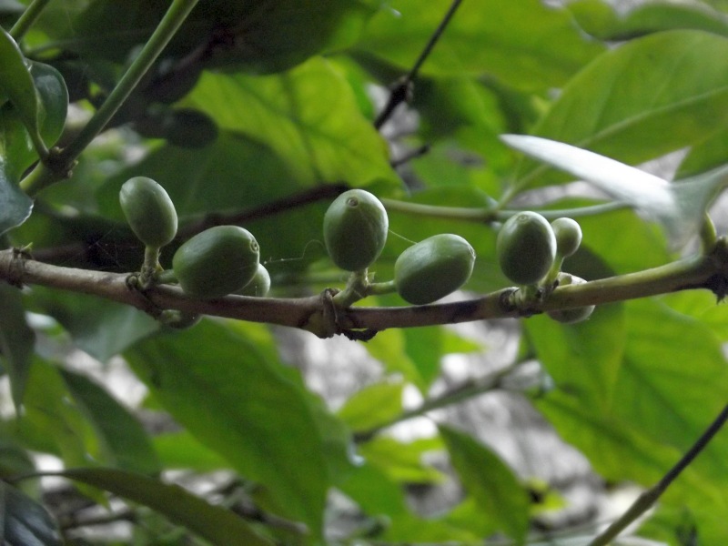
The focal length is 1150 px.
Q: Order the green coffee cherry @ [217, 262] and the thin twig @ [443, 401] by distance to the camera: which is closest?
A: the green coffee cherry
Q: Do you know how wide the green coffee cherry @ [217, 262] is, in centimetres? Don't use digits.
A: one centimetre
